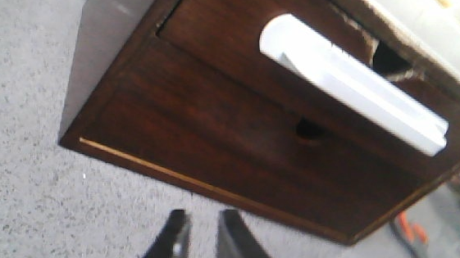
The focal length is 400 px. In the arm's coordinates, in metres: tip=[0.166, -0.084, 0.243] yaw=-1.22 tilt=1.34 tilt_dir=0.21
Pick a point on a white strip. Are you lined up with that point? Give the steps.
White strip: at (354, 83)
Where the gripper would land if it went straight down: below the picture
Error right in the picture ≈ 0.118 m
Error up in the picture ≈ 0.178 m
Picture right, in the arm's axes = (cos(yaw), sin(yaw)) = (cos(-1.22), sin(-1.22)) = (0.344, -0.939)
Picture up, in the arm's axes = (-sin(yaw), cos(yaw)) = (0.939, 0.344)
Move = error right × picture right + error up × picture up = 0.118 × (0.344, -0.939) + 0.178 × (0.939, 0.344) = (0.208, -0.050) m
Goal = tip + move = (0.166, -0.084) + (0.208, -0.050) = (0.374, -0.134) m
Distance to move = √(0.208² + (-0.050)²) = 0.214 m
Lined up (within 0.02 m)? 0.214 ≥ 0.02, so no
